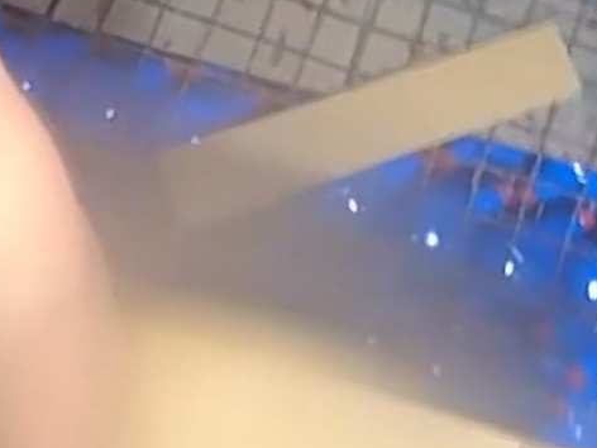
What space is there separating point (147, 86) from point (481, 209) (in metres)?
0.320

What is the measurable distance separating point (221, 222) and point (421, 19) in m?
0.257

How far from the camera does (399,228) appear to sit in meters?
0.896

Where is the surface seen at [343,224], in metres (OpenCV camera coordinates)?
(0.041, 0.000, 0.901)

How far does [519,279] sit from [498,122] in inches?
5.51

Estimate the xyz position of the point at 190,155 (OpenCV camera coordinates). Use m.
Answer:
(-0.096, -0.063, 0.912)

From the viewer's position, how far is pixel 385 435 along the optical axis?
1.731ft

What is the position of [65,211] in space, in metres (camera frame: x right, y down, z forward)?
(-0.079, -0.005, 0.351)

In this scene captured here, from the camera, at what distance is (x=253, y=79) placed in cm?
90.4

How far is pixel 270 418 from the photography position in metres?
0.525

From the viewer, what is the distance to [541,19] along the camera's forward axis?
2.938ft

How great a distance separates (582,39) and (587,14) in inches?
0.95

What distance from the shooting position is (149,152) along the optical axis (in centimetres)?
91.5

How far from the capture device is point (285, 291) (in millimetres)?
910

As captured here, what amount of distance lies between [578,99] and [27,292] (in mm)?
652

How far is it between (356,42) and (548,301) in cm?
28.8

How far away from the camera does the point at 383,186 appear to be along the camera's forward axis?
893 mm

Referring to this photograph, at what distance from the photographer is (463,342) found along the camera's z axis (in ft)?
2.954
